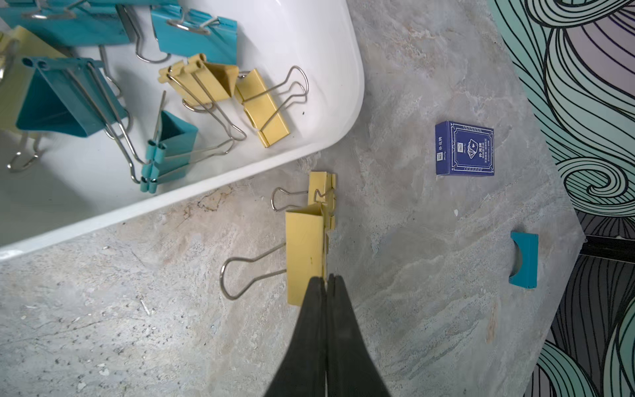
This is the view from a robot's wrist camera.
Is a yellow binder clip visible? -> yes
